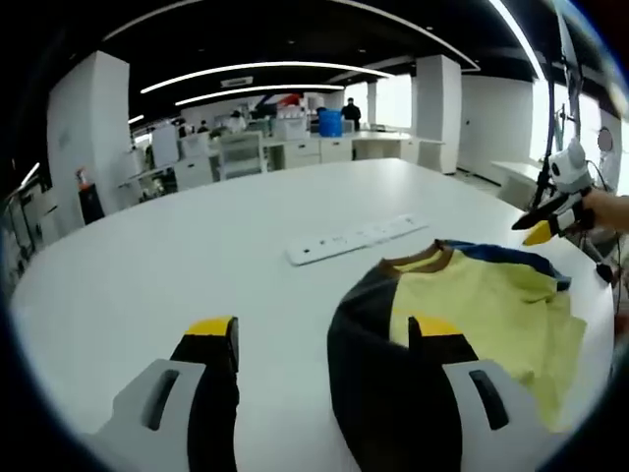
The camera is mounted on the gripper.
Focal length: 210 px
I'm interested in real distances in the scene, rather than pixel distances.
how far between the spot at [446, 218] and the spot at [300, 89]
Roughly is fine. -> ~6.7 metres
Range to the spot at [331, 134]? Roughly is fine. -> ~2.3 metres
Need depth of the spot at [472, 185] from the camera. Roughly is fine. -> ~3.1 metres
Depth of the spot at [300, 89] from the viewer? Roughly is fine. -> ~5.4 metres
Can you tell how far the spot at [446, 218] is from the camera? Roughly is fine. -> ~0.4 metres
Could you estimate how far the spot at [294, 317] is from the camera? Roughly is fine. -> ~0.2 metres
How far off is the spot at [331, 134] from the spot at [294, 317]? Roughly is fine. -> ~2.4 metres
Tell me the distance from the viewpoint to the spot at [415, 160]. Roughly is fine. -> ~2.8 metres
